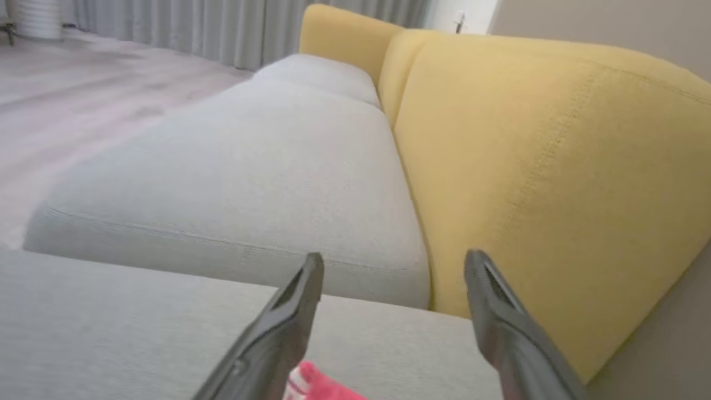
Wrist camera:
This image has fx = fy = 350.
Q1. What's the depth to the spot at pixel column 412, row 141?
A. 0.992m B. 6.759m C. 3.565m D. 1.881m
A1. A. 0.992m

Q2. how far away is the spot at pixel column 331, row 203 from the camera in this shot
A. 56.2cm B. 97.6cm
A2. A. 56.2cm

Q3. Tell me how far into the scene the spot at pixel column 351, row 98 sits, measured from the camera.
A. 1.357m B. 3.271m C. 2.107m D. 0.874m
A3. A. 1.357m

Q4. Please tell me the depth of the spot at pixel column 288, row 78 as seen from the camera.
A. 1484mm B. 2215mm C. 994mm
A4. A. 1484mm

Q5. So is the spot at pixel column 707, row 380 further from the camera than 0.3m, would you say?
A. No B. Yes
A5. B. Yes

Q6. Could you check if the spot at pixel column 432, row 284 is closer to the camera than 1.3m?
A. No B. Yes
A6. B. Yes

